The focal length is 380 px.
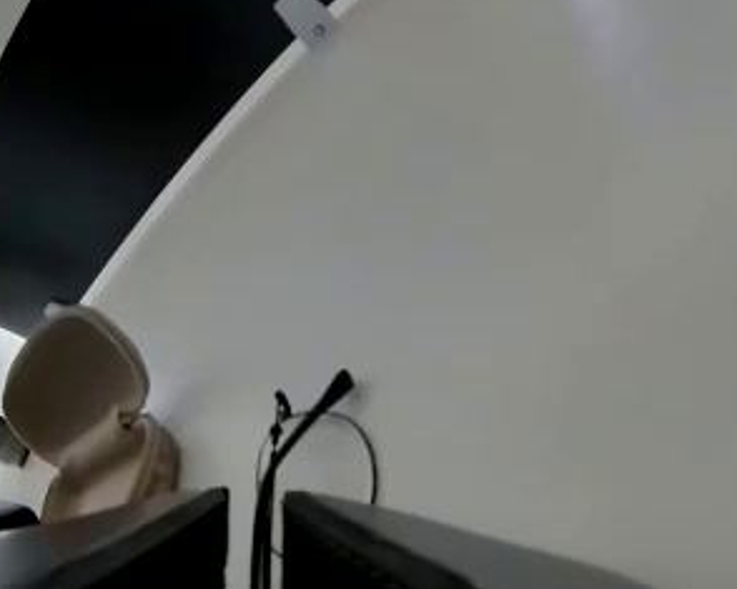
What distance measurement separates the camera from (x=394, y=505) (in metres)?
0.108

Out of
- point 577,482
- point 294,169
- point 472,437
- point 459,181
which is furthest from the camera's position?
point 294,169

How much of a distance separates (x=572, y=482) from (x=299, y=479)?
0.296 feet

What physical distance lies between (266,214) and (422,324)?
0.151m

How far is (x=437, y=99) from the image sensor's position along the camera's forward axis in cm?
19.1

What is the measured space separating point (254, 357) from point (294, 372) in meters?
0.033

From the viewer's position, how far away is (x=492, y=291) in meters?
0.126

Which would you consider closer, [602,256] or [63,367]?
[602,256]

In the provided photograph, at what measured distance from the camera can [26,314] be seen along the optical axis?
436 mm

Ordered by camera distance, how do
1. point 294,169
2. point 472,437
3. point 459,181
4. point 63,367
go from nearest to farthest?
1. point 472,437
2. point 459,181
3. point 63,367
4. point 294,169

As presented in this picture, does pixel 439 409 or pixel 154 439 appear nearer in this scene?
pixel 439 409

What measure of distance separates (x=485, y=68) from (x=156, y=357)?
0.276 m

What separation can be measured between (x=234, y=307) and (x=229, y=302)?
1.1 centimetres

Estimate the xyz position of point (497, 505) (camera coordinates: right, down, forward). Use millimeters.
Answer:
(36, 54, 94)

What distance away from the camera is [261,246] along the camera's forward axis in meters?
0.226

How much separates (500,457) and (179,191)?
1.466 feet

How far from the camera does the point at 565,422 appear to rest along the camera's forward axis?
0.312 ft

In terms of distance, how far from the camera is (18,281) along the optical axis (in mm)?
397

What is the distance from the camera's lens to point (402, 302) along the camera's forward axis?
145 millimetres

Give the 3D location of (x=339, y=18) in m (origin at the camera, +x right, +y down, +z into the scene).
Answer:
(-0.015, -0.286, 0.347)

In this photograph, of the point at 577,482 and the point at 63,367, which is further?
the point at 63,367

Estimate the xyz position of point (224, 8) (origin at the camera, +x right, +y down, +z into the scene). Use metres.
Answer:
(-0.124, -0.287, 0.303)

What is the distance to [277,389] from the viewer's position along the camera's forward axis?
16.0 cm
